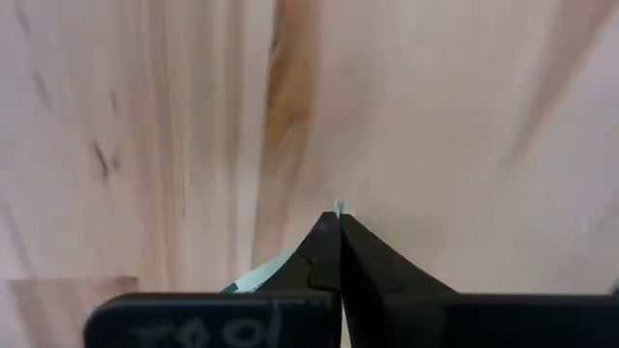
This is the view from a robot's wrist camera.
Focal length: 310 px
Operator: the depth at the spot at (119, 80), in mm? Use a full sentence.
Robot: The spot at (119, 80) sits 94 mm from the camera.
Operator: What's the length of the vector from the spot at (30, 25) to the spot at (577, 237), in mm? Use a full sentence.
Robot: A straight line from the spot at (30, 25) to the spot at (577, 237) would be 262 mm long.
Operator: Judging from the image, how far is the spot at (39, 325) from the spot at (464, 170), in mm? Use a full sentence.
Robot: Measured point to point, the spot at (39, 325) and the spot at (464, 170) are 194 mm apart.
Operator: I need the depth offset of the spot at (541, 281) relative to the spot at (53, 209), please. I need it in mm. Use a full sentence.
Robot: The depth offset of the spot at (541, 281) relative to the spot at (53, 209) is 86 mm.
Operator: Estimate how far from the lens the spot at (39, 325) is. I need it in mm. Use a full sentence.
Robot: The scene depth at the spot at (39, 325) is 131 mm.
